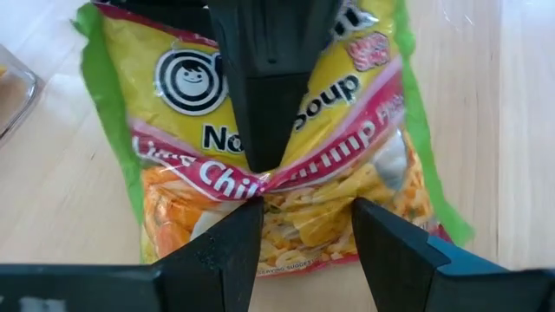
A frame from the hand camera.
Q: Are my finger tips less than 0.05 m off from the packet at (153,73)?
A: no
